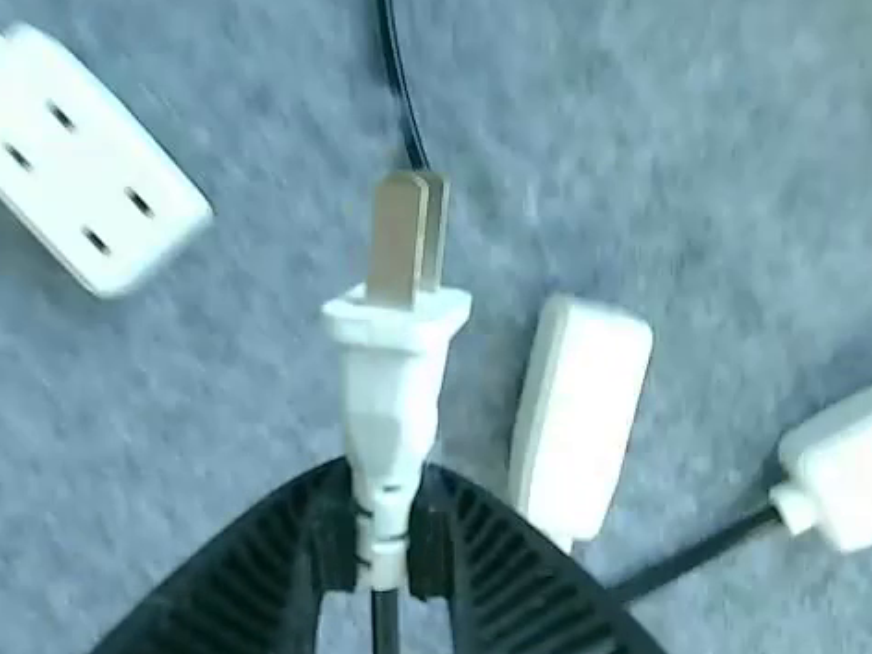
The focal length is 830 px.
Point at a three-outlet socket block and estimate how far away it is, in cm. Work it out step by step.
Position in the image: (72, 157)
Opposite edges: (1, 201), (113, 97)
Size in pixels = √((113 - 1)² + (201 - 97)²) = 153 px
Physical size ≈ 3.1 cm
Distance = focal length × physical size / size in pixels = 830 × 3.1 / 153 = 16.8 cm
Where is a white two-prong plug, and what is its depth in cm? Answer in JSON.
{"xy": [390, 374], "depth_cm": 11.1}
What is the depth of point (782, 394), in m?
0.212
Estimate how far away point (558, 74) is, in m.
0.198
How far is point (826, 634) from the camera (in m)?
0.218
